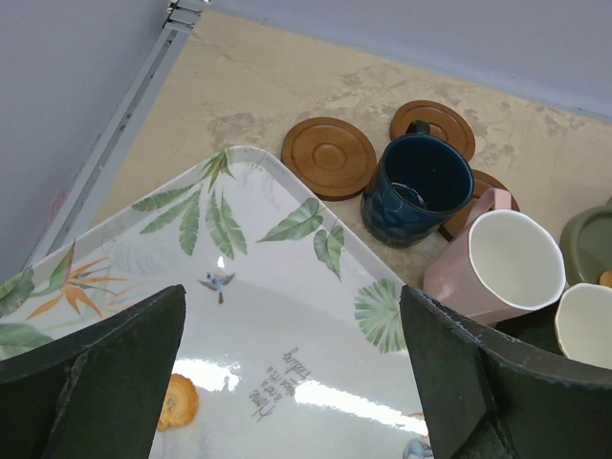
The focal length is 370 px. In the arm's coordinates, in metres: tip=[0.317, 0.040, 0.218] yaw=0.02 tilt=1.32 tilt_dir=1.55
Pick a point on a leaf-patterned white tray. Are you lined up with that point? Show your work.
Leaf-patterned white tray: pixel (294, 358)
Where the gripper would land if lowered vertically: (265, 364)
Offset right in the image ≈ 0.024 m
Offset up in the image ≈ 0.006 m
Image right, in the arm's axes = (cos(yaw), sin(yaw)) = (cos(0.02), sin(0.02)) = (1.000, 0.020)
Image up, in the arm's axes = (-sin(yaw), cos(yaw)) = (-0.020, 1.000)
Move = offset right · image right + offset up · image up = 0.024 · (1.000, 0.020) + 0.006 · (-0.020, 1.000) = (0.024, 0.006) m
Target = tip + move = (0.317, 0.040) + (0.024, 0.006) = (0.341, 0.046) m
Length of the move = √(0.024² + 0.006²) = 0.025 m
Lined up (within 0.02 m)? 0.025 ≥ 0.02, so no
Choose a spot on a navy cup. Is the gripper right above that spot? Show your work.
Navy cup: pixel (422, 182)
Where the gripper would land if lowered vertically: (265, 364)
Offset right in the image ≈ 0.154 m
Offset up in the image ≈ 0.182 m
Image right, in the arm's axes = (cos(yaw), sin(yaw)) = (cos(0.02), sin(0.02)) = (1.000, 0.020)
Image up, in the arm's axes = (-sin(yaw), cos(yaw)) = (-0.020, 1.000)
Move = offset right · image right + offset up · image up = 0.154 · (1.000, 0.020) + 0.182 · (-0.020, 1.000) = (0.150, 0.185) m
Target = tip + move = (0.317, 0.040) + (0.150, 0.185) = (0.467, 0.225) m
Length of the move = √(0.150² + 0.185²) = 0.238 m
Lined up (within 0.02 m)? 0.238 ≥ 0.02, so no
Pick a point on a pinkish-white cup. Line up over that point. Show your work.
Pinkish-white cup: pixel (500, 272)
Where the gripper would land if lowered vertically: (265, 364)
Offset right in the image ≈ 0.196 m
Offset up in the image ≈ 0.071 m
Image right, in the arm's axes = (cos(yaw), sin(yaw)) = (cos(0.02), sin(0.02)) = (1.000, 0.020)
Image up, in the arm's axes = (-sin(yaw), cos(yaw)) = (-0.020, 1.000)
Move = offset right · image right + offset up · image up = 0.196 · (1.000, 0.020) + 0.071 · (-0.020, 1.000) = (0.195, 0.075) m
Target = tip + move = (0.317, 0.040) + (0.195, 0.075) = (0.512, 0.115) m
Length of the move = √(0.195² + 0.075²) = 0.209 m
Lined up to begin with (within 0.02 m)? 0.209 ≥ 0.02, so no
